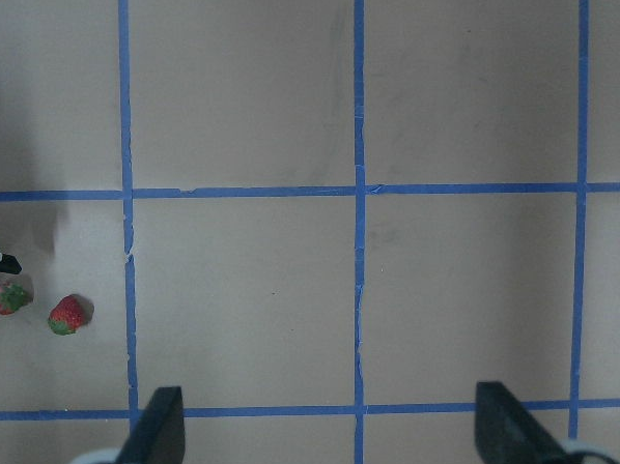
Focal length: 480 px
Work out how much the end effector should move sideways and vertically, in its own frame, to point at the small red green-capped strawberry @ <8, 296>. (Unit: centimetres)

29.9 cm left / 5.0 cm down

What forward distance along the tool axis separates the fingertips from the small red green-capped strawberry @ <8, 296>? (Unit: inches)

12.5 in

